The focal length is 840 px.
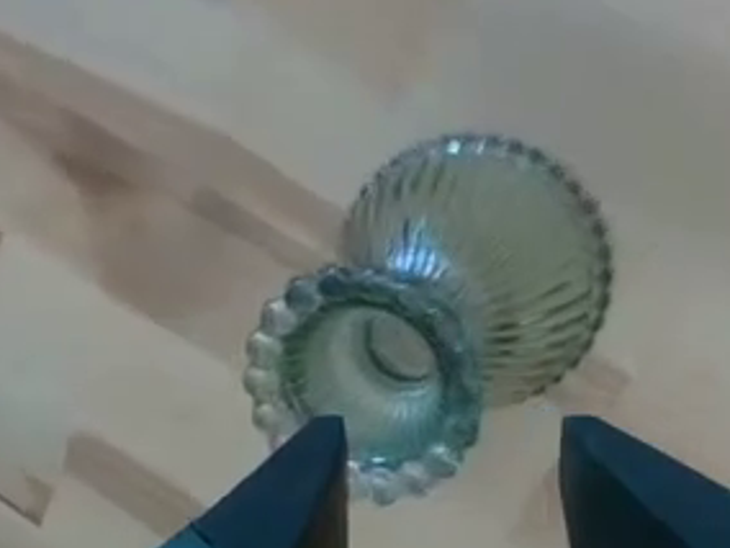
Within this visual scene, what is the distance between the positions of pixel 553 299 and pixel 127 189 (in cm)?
12.6

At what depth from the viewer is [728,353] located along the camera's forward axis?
7.70 inches

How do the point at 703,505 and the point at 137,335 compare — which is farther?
the point at 137,335

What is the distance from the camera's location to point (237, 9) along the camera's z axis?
219 millimetres

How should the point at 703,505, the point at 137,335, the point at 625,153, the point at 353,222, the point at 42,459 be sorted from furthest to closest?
the point at 42,459, the point at 137,335, the point at 353,222, the point at 625,153, the point at 703,505

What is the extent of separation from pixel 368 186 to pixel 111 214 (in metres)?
0.079

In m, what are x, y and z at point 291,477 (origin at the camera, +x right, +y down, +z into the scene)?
(-0.007, 0.021, 0.084)

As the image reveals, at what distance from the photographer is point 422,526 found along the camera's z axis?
23.0 centimetres

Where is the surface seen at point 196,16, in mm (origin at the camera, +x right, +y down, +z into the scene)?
(-44, -67, 223)

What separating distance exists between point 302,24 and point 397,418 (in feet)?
0.379

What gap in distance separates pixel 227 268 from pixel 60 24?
0.082 meters

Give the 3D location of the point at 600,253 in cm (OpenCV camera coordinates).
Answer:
(5.7, -0.5, 20.0)

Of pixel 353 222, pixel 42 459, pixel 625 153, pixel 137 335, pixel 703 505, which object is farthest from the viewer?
pixel 42 459

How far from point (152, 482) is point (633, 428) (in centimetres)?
14.5

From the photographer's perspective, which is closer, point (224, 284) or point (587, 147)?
point (587, 147)

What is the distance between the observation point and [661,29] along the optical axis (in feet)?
0.617

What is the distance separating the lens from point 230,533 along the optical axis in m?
0.071

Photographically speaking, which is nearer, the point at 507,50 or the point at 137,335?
the point at 507,50

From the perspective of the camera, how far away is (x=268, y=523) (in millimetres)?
73

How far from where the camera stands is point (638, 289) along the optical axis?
0.200 m

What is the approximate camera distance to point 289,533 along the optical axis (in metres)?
0.071

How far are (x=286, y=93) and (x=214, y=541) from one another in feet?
0.542

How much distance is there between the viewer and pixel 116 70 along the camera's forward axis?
234mm
